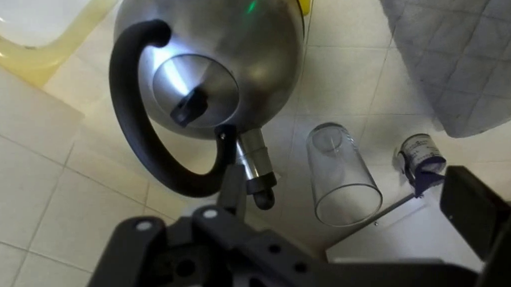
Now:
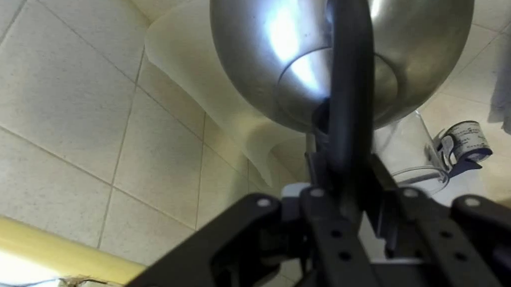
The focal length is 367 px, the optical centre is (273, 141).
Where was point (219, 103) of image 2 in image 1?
hidden
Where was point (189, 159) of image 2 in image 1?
hidden
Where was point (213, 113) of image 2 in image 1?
hidden
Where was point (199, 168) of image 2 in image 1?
hidden
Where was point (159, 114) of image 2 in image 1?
[91, 188]
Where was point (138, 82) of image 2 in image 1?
[68, 164]
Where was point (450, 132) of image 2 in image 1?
[401, 150]
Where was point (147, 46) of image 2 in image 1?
[80, 134]
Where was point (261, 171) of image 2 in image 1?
hidden
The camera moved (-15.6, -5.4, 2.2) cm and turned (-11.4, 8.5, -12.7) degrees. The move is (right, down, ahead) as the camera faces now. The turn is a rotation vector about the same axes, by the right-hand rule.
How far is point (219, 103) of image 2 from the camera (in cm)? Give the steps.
In image 1: hidden, so can't triangulate
Estimated depth ≈ 46.4 cm
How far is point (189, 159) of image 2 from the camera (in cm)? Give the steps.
In image 1: hidden, so can't triangulate
Estimated depth ≈ 39.3 cm
